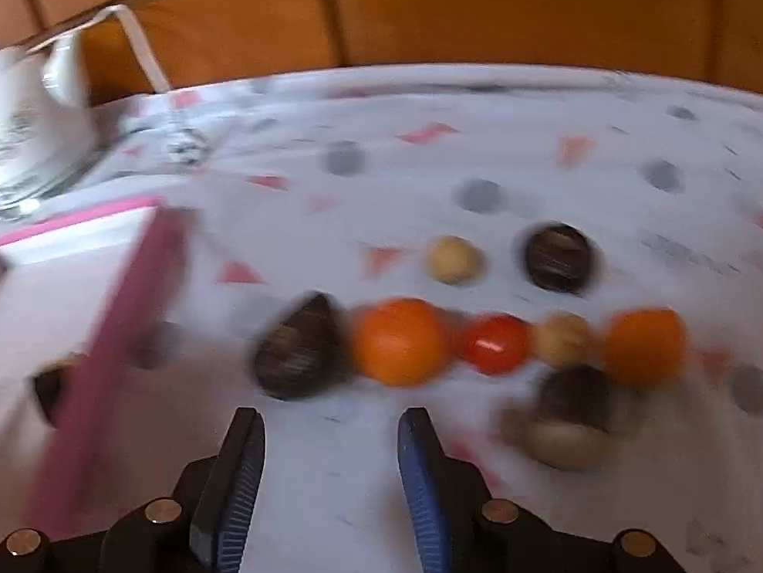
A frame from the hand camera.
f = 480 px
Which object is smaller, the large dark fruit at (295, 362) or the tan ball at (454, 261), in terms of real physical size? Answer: tan ball
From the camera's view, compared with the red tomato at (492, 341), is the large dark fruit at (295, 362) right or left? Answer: left
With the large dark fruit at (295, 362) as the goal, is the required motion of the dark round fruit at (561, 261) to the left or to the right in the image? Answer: left
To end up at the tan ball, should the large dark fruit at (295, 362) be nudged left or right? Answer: right
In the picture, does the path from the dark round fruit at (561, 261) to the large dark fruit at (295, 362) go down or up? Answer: down
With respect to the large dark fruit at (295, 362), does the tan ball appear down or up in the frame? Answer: up
